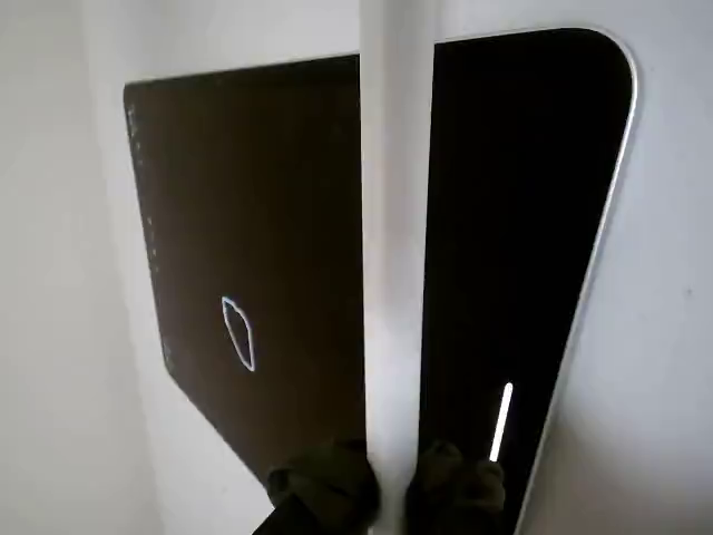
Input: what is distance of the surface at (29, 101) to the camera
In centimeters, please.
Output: About 32.2 cm from the camera.
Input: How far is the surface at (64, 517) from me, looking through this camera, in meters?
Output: The camera is 0.427 m from the surface at (64, 517).
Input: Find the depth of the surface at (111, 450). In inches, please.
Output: It's roughly 17.1 in from the lens.
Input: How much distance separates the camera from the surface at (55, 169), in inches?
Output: I'd estimate 13.5 in.
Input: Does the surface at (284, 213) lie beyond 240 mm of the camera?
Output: No.
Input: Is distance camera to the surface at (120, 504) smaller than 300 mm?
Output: No.
